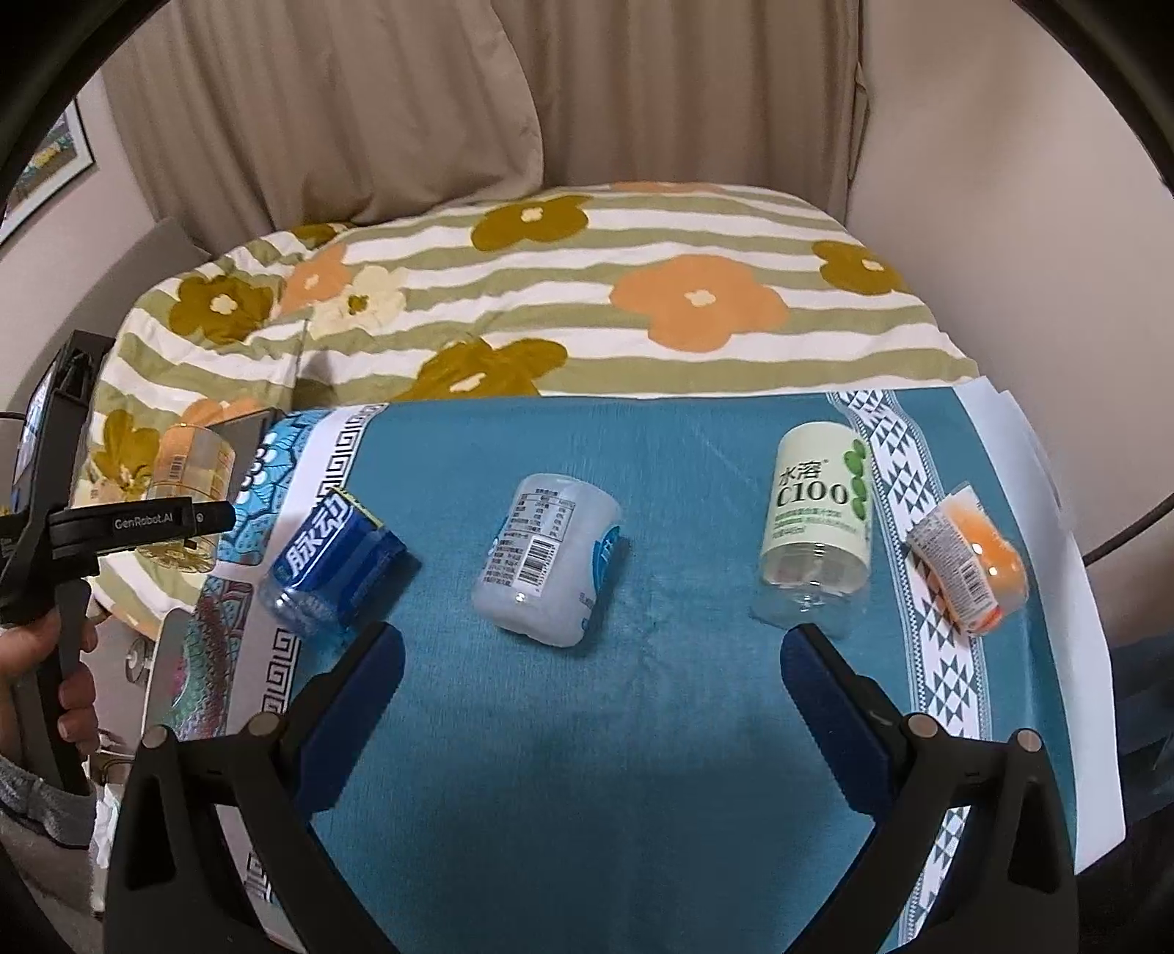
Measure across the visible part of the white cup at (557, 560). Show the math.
Real size ≈ 5.7 cm
Edge pixels: (494, 538), (603, 577)
Size in the image = √((603 - 494)² + (577 - 538)²) = 116 px
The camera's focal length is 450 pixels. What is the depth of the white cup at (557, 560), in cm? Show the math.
Distance from the camera = focal length × real size / size in the image = 450 × 5.7 / 116 = 22.1 cm
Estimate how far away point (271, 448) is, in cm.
34.9
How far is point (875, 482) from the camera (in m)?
0.277
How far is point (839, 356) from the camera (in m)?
0.582
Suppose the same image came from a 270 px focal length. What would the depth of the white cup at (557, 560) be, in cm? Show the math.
Distance from the camera = focal length × real size / size in the image = 270 × 5.7 / 116 = 13.3 cm
